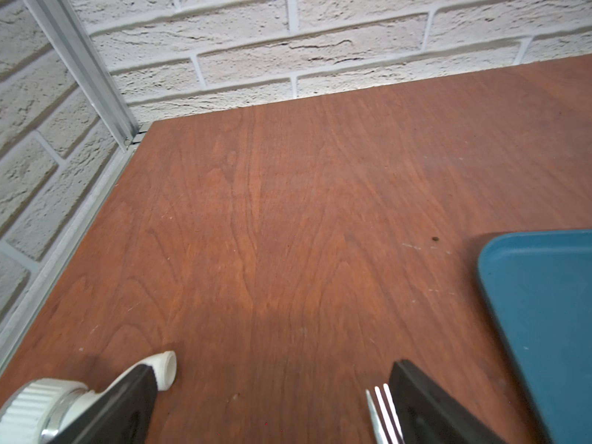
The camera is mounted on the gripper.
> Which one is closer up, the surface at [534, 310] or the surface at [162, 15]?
surface at [534, 310]
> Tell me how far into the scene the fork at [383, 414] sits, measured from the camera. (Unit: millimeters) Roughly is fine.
134
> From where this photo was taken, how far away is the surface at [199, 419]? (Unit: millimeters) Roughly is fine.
138
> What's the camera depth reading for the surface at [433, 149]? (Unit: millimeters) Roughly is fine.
267
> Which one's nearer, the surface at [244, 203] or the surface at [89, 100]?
surface at [244, 203]
